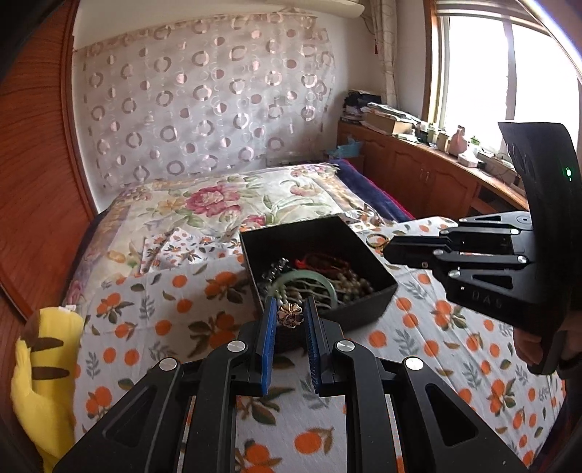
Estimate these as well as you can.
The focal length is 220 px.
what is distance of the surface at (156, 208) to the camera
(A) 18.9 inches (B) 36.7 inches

(B)

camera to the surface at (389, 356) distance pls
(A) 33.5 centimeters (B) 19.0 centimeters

(B)

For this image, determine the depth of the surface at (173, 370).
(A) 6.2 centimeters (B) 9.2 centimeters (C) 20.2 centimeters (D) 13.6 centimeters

(A)

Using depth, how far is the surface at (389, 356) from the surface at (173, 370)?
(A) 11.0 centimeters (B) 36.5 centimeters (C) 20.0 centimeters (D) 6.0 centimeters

(C)

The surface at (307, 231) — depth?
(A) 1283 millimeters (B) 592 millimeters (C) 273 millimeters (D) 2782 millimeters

(C)

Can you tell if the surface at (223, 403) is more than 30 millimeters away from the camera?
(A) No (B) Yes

(B)

